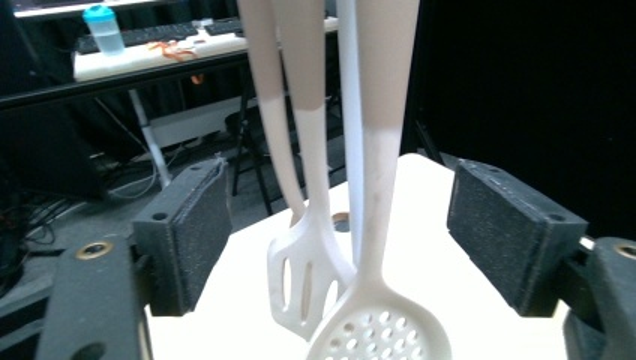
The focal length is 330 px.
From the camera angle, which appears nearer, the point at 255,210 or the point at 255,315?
the point at 255,315

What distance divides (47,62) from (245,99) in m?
0.965

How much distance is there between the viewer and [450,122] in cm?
150.6

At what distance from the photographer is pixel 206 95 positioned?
1.764 m

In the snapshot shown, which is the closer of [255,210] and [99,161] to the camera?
[255,210]

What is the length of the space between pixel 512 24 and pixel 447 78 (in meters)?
0.342

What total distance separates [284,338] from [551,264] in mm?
348

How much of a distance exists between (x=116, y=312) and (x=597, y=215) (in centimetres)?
148.1

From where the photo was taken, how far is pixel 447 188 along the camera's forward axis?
58.5 cm

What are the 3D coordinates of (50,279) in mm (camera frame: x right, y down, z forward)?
(-1073, 399, 1296)

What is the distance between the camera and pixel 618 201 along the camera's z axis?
41.57 inches

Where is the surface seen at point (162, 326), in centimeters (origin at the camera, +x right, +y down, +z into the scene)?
(-18.8, 17.7, 39.3)

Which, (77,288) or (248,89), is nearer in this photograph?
(77,288)

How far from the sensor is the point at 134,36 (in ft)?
4.174

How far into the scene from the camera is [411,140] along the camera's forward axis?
1.582 m

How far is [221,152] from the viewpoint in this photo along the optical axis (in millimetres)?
2029

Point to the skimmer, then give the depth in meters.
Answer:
(383, 330), 0.221 meters

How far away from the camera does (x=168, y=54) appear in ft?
3.481

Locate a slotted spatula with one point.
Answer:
[303,278]
